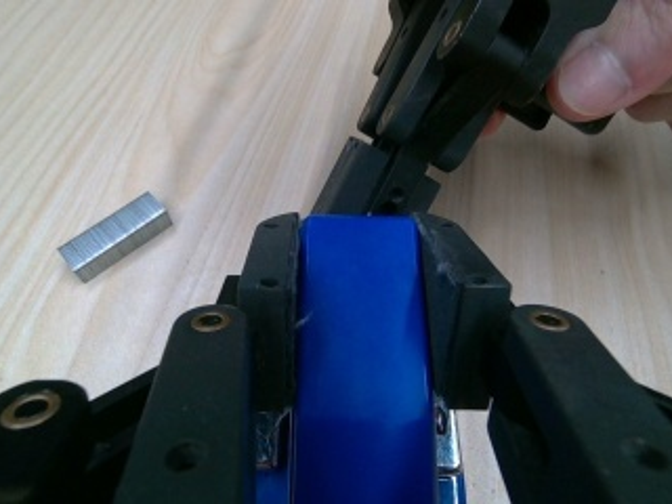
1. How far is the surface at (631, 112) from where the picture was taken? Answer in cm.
13.6 centimetres
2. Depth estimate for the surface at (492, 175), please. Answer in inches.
7.0 inches
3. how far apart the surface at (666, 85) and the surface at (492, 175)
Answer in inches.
2.6 inches
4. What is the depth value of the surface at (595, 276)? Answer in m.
0.154 metres
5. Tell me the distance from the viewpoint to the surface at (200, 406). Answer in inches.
2.0 inches
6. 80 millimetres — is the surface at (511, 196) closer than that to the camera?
no
